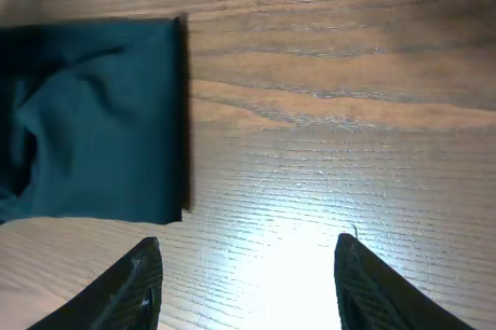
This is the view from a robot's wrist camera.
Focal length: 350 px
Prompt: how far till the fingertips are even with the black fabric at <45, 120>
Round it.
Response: about 9 inches

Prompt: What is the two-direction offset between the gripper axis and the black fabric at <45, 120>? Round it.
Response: left 7 inches, down 2 inches

